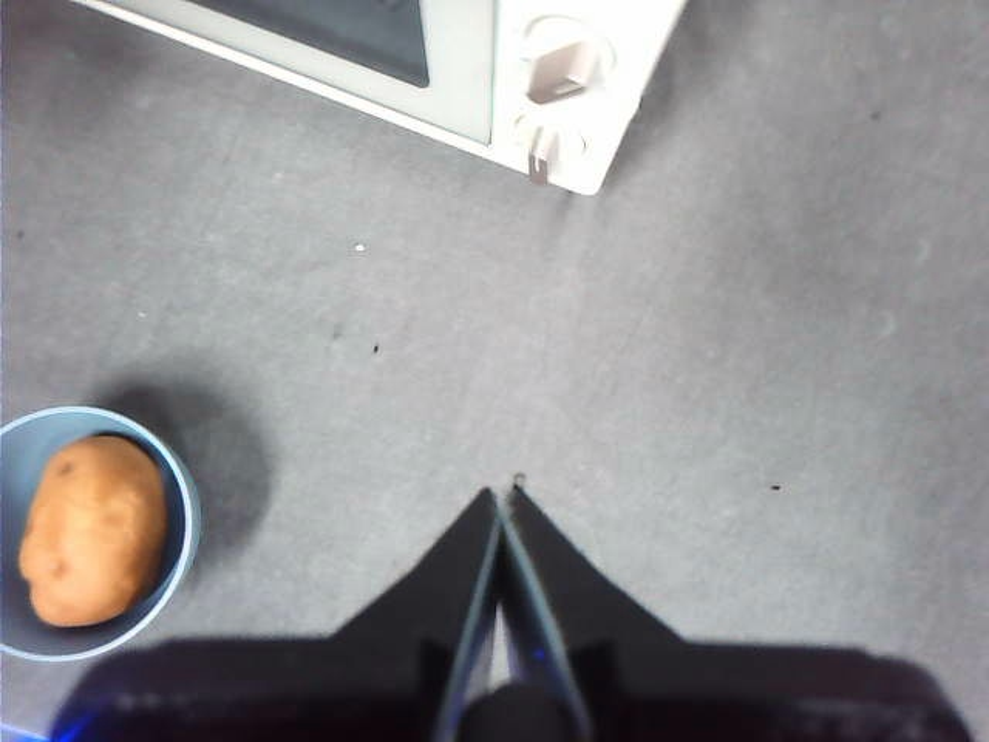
Query: How long is the potato at (95, 534) physically?
Result: About 91 millimeters
Query: What is the distance between the camera and the potato at (95, 534)?
Result: About 332 millimeters
Query: I want to know how far the blue bowl at (28, 439) is from the camera.
Result: About 348 millimeters
